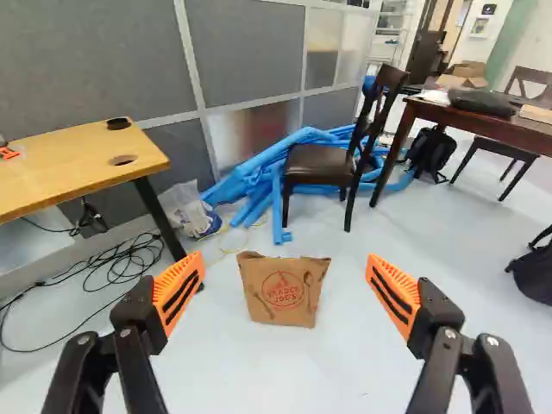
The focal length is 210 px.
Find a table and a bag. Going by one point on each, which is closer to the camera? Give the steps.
Table: pixel (78, 168), depth ≈ 58.6 cm
Bag: pixel (284, 291), depth ≈ 89.2 cm
Compare the depths: 58.6 < 89.2
Closer to the camera: table
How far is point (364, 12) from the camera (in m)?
1.637
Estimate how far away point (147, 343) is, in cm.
11.0
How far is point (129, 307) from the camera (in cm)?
11.5
